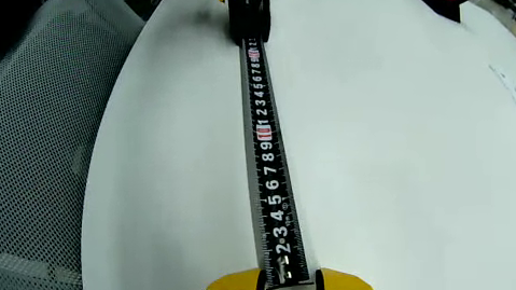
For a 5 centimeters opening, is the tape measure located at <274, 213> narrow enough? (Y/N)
Y
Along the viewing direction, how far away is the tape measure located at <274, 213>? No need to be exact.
0.13 meters
